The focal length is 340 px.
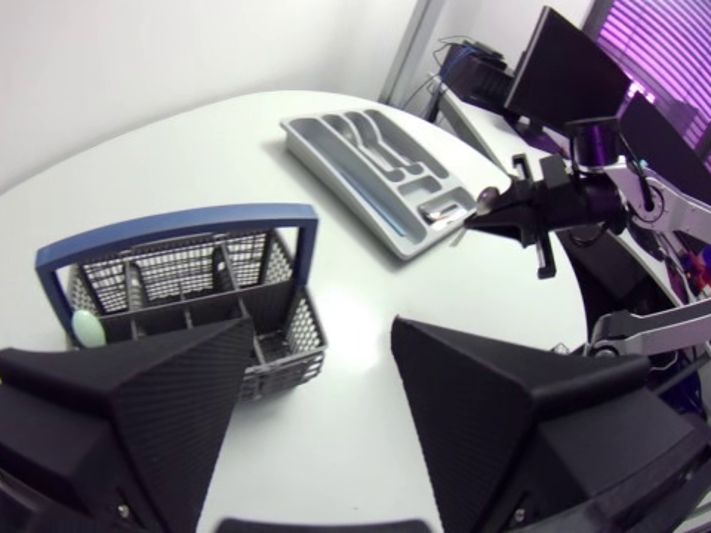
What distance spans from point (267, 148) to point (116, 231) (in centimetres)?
49.4

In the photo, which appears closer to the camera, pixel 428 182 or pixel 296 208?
pixel 296 208

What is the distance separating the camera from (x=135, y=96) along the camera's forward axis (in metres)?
0.497

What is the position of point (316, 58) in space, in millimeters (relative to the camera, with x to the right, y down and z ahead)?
(-106, -620, 860)

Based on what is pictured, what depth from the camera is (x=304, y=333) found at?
32.8 cm

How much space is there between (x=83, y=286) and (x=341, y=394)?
0.307 meters

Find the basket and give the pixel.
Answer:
[179, 296]

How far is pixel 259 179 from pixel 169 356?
1.776 ft

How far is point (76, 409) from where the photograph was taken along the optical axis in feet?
0.116

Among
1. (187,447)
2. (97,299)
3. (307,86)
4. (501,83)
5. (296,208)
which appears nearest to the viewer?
(187,447)

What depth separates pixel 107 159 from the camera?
1.524 ft

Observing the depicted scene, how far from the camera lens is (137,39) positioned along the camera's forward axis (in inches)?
16.02

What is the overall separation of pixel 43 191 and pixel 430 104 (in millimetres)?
1492

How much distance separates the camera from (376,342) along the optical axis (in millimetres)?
435

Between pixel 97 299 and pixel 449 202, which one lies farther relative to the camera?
pixel 449 202

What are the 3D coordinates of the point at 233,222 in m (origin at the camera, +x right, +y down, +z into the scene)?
(-0.078, -0.027, 0.202)

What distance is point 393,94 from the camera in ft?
3.028

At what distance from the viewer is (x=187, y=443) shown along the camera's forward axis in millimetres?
60
